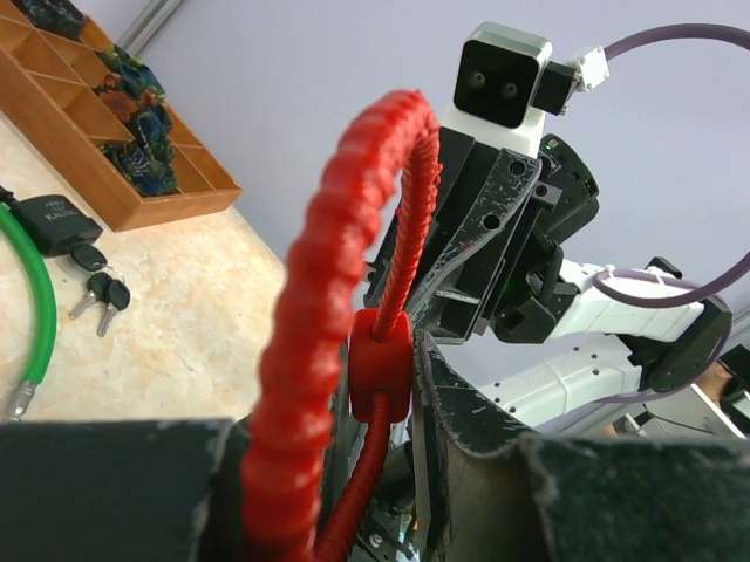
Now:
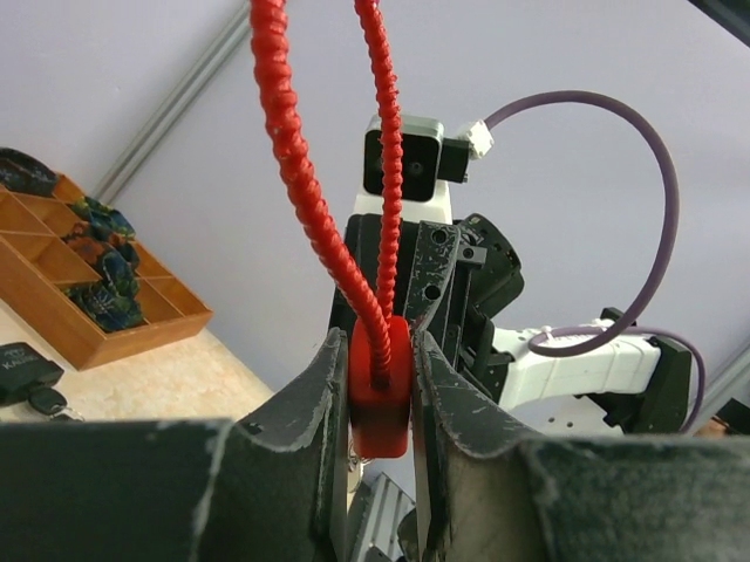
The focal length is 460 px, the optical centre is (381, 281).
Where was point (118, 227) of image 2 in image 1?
[148, 85]
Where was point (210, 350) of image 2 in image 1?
[236, 228]
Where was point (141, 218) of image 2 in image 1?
[169, 79]
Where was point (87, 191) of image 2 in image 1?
[113, 39]
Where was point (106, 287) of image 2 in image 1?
[141, 149]
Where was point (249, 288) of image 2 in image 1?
[278, 169]
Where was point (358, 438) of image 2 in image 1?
moved
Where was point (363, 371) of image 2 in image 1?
moved
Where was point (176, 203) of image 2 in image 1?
[208, 66]
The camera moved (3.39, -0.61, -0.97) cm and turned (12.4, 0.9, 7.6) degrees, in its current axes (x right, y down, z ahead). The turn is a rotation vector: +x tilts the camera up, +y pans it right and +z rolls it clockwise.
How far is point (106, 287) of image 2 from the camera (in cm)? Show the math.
In image 1: (141, 149)
Lens distortion: small
With the camera's turn undone = (141, 149) rotated by (-12.4, -0.9, -7.6) degrees = (131, 283)
Shift in x = 131 - 106 = 25 px
Pixels from centre = 131 - 381 = -250 px
Depth = (focal length * move right - pixels from centre * move ahead) / shift = (460 * 3.39 - (-250) * (-0.97)) / 25 = (1559.4 - 242.5) / 25 = 1316.9 / 25 = 52.7 cm
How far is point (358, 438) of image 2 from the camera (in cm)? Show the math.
In image 1: it moved, so can't triangulate
Estimated depth ~ 12.2 cm
